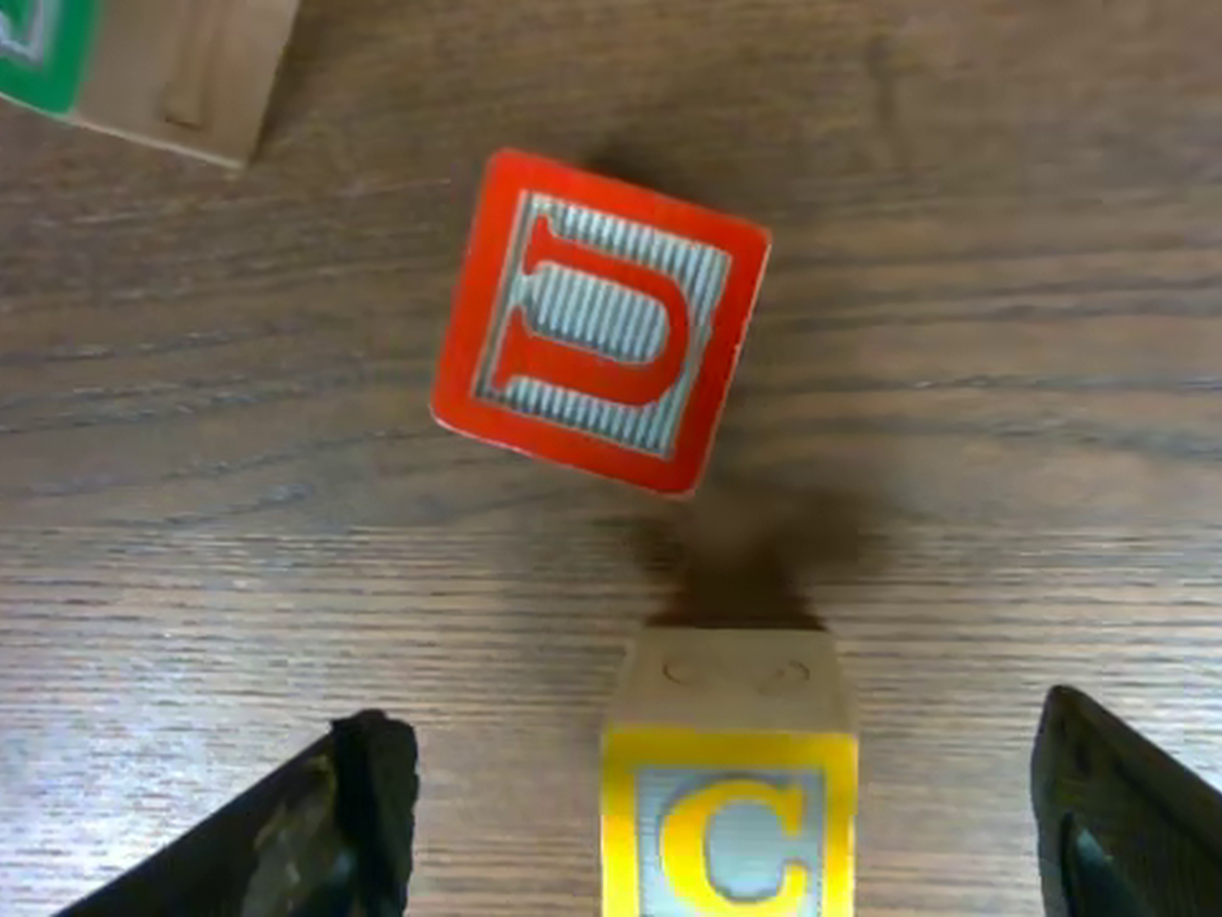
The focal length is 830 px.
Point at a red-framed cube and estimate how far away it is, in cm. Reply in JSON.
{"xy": [612, 276], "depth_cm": 8.7}
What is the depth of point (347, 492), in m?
0.126
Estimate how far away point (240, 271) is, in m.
0.121
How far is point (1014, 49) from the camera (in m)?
0.108
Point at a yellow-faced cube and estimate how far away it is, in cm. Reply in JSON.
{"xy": [731, 747], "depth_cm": 9.5}
